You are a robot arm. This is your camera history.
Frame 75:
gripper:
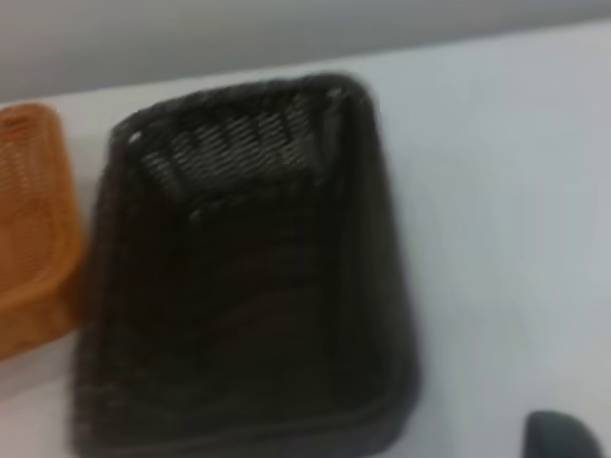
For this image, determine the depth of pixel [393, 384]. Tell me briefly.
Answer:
Maybe 15.7in.
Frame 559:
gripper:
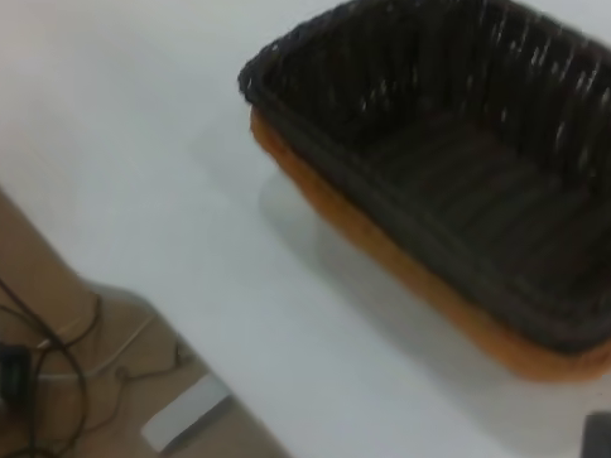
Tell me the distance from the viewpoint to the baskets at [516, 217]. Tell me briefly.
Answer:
Roughly 21.6in.
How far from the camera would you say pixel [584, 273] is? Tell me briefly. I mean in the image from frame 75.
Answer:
20.9in.
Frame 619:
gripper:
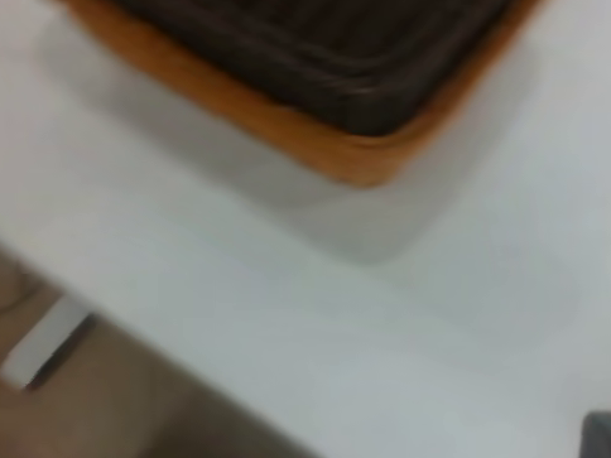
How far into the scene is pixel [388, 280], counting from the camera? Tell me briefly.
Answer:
Approximately 17.4in.
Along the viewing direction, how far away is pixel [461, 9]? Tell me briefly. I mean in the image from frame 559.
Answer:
Around 22.4in.
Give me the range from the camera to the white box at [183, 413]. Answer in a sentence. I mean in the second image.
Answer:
It's about 53.4in away.
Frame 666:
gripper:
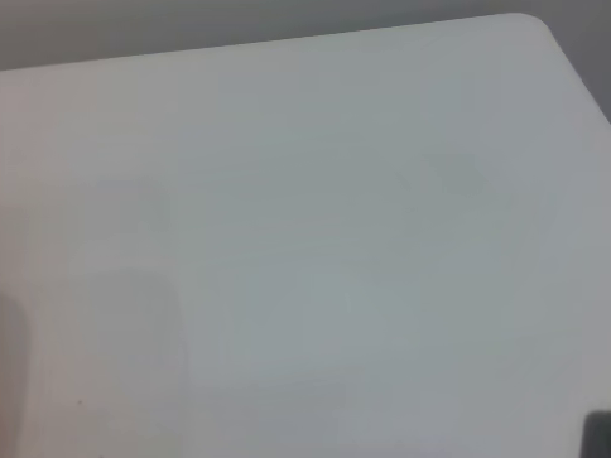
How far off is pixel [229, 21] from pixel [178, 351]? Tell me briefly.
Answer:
Estimated: 15.0in.
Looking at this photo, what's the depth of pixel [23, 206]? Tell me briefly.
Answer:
22.7in, roughly.
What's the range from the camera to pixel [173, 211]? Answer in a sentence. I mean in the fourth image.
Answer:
The depth is 22.4in.
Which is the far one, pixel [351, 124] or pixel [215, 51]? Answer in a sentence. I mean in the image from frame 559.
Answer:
Pixel [215, 51], it's more distant.
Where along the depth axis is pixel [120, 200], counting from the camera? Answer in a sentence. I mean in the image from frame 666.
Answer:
The depth is 22.8in.
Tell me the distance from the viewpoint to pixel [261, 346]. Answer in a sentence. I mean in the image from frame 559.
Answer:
It's 20.7in away.
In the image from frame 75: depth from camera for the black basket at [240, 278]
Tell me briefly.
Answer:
Maybe 22.3in.
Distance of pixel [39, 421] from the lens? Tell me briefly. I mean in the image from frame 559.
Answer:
Looks like 54.3in.
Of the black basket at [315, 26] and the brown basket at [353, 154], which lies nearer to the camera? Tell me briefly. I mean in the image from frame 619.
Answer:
the brown basket
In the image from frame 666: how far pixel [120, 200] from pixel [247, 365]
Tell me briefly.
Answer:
Roughly 7.0in in a straight line.
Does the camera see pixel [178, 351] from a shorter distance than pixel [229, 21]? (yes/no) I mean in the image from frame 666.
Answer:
Yes
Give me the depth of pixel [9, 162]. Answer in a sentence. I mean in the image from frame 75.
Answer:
I'd estimate 24.5in.
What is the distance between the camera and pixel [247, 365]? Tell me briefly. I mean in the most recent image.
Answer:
Maybe 18.9in.
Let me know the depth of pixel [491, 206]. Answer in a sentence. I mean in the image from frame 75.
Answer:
It's roughly 23.0in from the lens.
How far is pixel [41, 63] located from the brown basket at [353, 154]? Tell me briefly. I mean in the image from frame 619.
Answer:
Roughly 10.0in.
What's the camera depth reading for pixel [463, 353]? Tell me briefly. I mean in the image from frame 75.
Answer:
20.0in.
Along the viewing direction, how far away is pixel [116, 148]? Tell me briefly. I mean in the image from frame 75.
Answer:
Maybe 21.9in.
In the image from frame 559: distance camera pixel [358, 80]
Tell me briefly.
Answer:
Looks like 23.0in.
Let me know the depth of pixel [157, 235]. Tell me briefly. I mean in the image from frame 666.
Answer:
Estimated at 21.9in.
